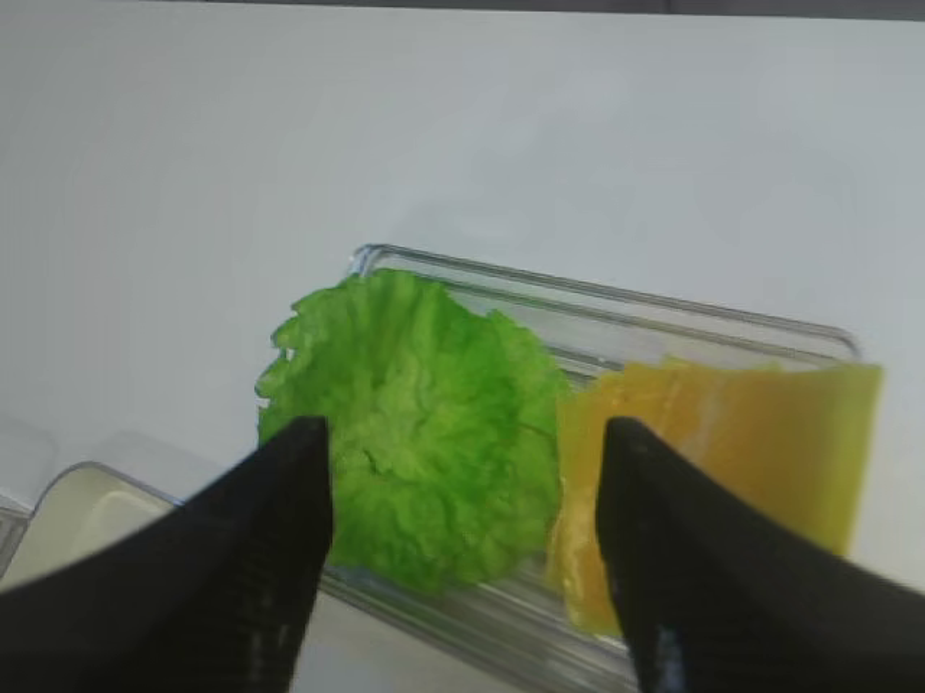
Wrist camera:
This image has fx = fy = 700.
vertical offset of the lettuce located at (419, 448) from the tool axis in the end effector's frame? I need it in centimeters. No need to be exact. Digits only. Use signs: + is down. 8
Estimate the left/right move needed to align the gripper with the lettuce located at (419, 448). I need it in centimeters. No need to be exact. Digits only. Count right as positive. -2
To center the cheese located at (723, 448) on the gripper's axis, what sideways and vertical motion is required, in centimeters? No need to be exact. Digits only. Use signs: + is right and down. 9, 6
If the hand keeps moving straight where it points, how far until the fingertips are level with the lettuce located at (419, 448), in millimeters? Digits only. 142
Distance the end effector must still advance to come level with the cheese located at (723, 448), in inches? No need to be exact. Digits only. 4
